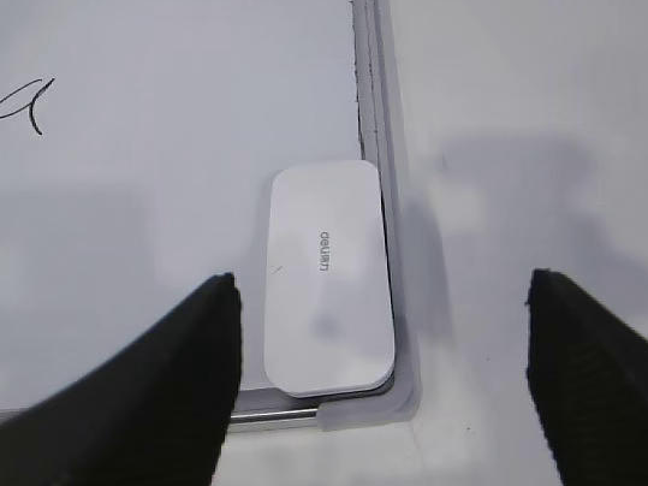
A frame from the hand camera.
What's the eraser @ 331,276's width?
[A] 3.5 cm
[B] 6.2 cm
Answer:
[B]
